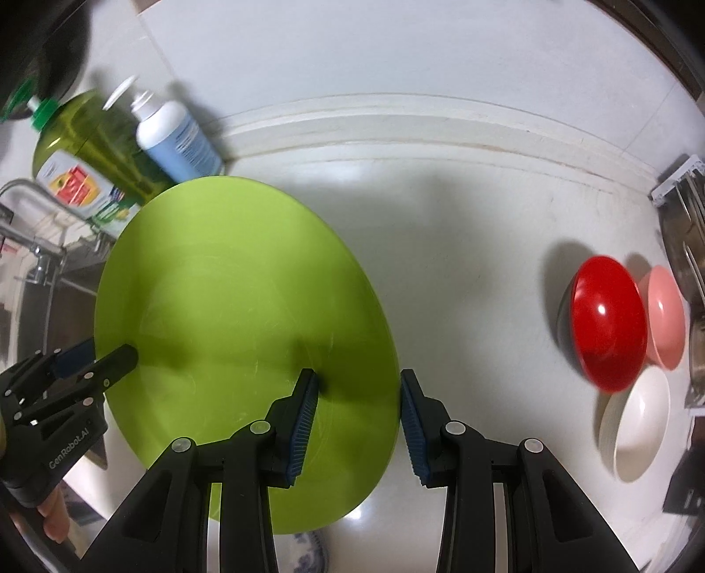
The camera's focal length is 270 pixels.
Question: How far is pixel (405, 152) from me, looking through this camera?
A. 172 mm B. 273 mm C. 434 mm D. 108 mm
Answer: B

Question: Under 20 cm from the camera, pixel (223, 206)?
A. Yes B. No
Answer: A

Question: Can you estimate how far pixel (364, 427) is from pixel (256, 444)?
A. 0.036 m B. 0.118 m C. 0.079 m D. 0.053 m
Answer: D

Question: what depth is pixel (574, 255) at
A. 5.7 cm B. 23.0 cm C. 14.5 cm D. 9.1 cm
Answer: B

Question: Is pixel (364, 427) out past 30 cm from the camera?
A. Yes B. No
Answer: B

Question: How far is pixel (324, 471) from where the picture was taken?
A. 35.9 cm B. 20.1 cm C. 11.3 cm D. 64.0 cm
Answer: C

